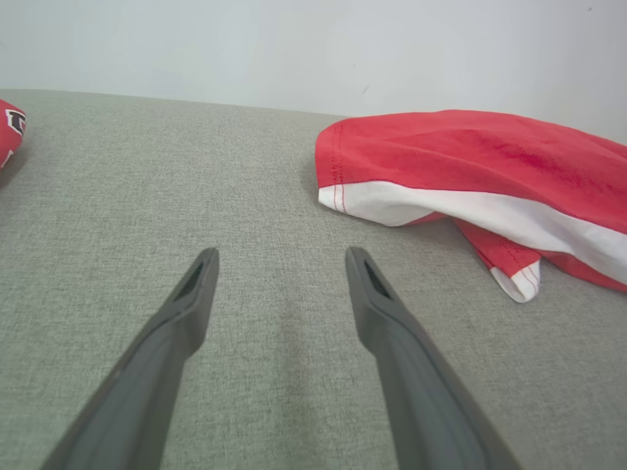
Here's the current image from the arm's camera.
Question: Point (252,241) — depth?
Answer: 18.0 cm

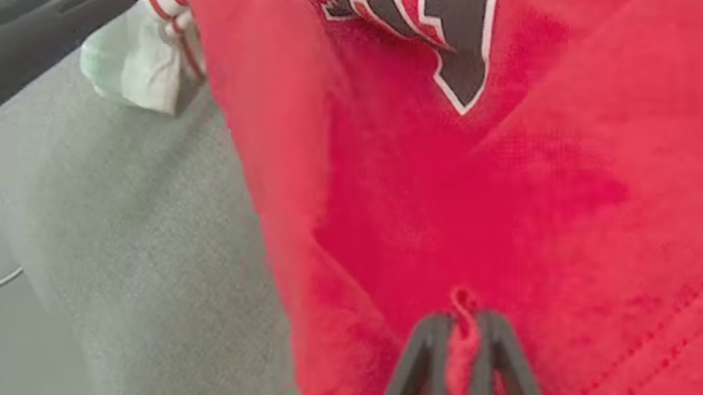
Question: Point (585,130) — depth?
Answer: 16.5 cm

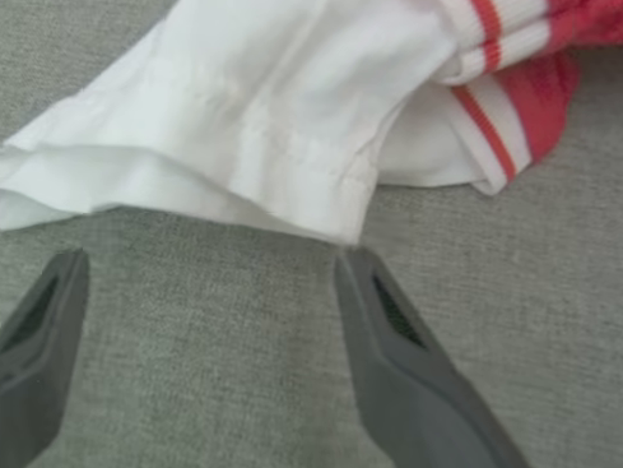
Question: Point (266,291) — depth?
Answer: 13.9 cm

